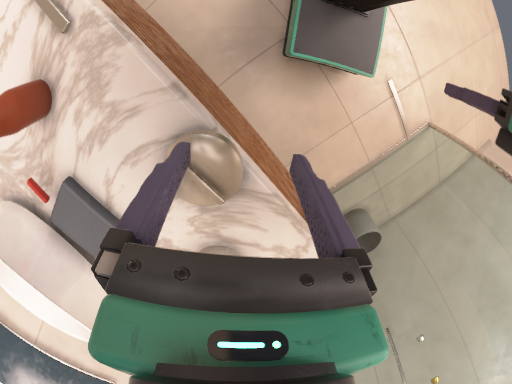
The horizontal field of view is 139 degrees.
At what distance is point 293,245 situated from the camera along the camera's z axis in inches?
12.33

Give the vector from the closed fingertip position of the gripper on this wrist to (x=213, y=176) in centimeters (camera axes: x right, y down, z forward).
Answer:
(-3.2, 1.2, 4.8)

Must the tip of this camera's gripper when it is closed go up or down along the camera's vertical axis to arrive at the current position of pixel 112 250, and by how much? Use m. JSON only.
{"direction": "down", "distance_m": 0.049}

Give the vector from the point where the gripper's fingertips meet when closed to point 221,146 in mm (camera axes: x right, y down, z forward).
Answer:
(-22, -16, 34)

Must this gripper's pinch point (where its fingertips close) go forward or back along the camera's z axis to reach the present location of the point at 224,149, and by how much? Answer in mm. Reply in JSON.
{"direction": "forward", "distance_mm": 36}

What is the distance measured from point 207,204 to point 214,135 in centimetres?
8.2

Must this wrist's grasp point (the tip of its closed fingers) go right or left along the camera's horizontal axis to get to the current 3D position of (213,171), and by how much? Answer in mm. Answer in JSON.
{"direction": "left", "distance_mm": 32}

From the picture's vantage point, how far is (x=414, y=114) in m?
1.054

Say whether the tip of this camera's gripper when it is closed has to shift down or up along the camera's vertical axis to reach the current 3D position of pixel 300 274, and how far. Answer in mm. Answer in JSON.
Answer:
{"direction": "down", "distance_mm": 53}

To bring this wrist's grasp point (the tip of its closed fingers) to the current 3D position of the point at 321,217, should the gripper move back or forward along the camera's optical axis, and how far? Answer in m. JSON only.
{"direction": "back", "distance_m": 0.061}

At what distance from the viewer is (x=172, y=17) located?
72.9cm

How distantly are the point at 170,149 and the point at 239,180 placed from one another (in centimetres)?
8.0

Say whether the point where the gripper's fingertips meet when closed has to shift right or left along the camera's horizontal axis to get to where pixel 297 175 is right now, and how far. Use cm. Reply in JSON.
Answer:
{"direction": "right", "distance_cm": 4.2}

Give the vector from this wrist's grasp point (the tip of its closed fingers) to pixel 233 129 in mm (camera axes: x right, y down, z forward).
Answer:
(-45, -130, 351)

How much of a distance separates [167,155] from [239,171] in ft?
0.253

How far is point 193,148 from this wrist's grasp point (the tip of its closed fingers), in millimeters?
60

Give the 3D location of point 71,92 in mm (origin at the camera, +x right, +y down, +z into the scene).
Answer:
(-215, -116, 160)

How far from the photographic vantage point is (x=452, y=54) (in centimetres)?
77.3

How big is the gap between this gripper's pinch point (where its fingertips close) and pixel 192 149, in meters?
0.061

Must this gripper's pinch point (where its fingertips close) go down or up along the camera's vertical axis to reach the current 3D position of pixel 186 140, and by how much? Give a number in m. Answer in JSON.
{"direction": "up", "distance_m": 0.022}
